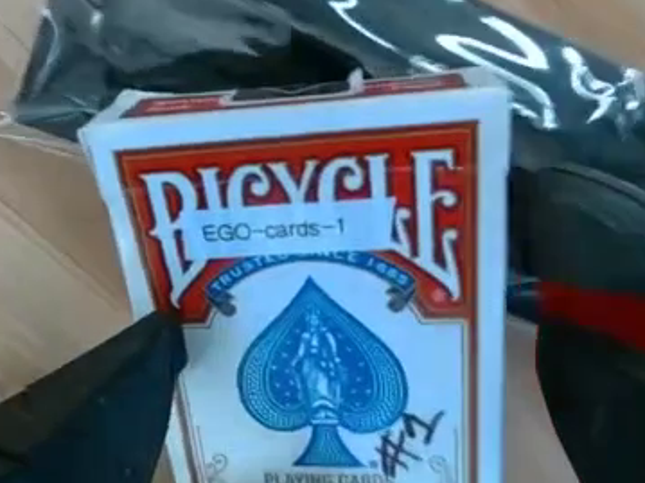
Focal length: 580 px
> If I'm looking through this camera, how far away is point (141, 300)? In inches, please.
4.0
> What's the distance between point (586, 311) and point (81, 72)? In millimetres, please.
108
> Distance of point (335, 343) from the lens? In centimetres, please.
10.2
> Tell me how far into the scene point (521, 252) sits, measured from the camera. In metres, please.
0.118
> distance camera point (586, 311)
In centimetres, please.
11.5
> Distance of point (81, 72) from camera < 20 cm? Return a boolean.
true
